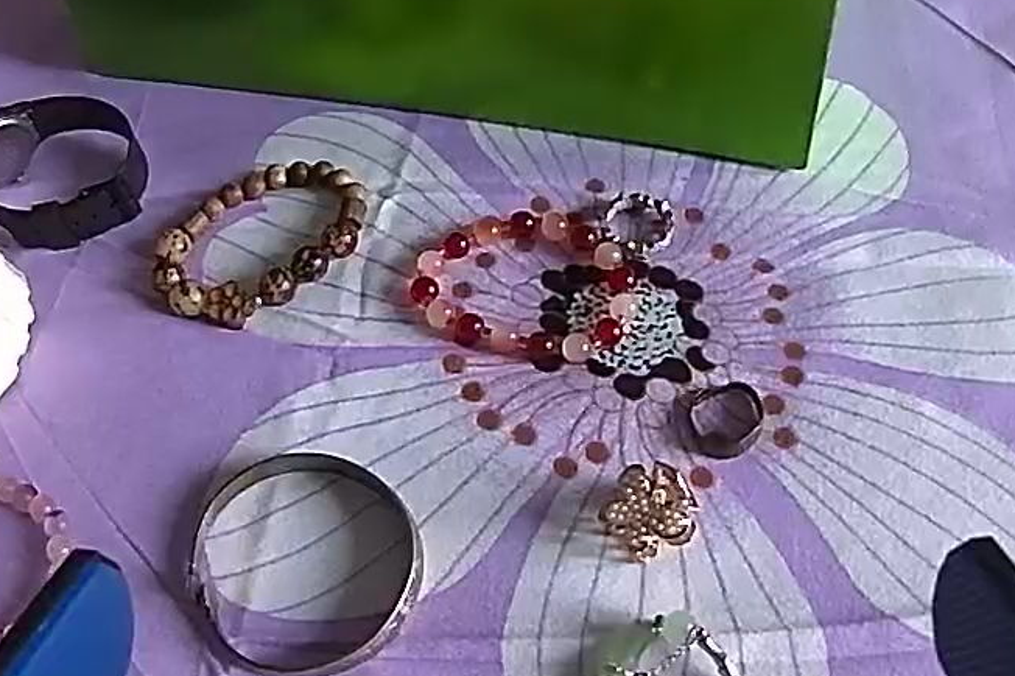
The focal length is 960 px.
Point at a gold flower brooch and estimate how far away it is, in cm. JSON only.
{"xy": [651, 508], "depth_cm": 21.9}
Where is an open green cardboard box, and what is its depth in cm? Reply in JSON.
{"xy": [458, 31], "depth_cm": 29.0}
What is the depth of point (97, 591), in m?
0.097
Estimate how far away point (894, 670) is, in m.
0.201
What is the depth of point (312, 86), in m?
0.328
